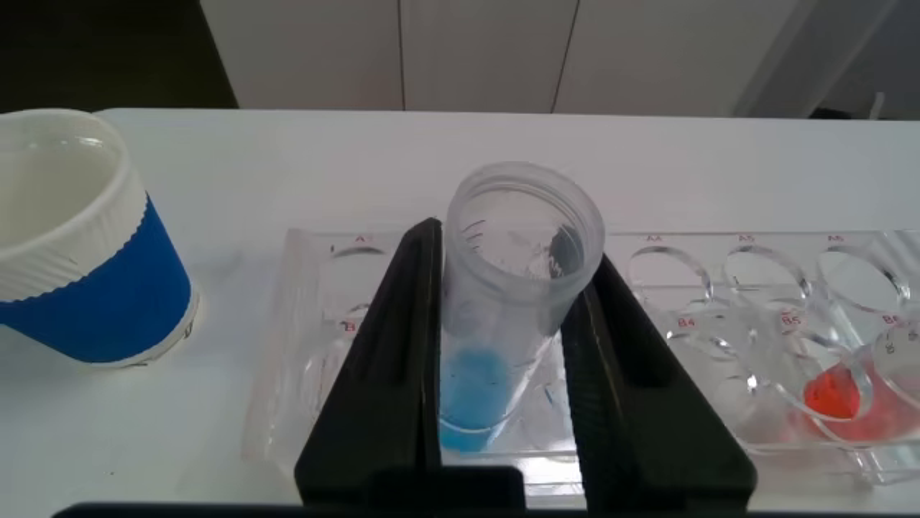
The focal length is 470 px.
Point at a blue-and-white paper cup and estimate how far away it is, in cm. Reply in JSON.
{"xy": [79, 236], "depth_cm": 15.1}
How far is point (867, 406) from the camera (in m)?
0.17
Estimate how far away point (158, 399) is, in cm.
20.5
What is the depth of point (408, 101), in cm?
123.5
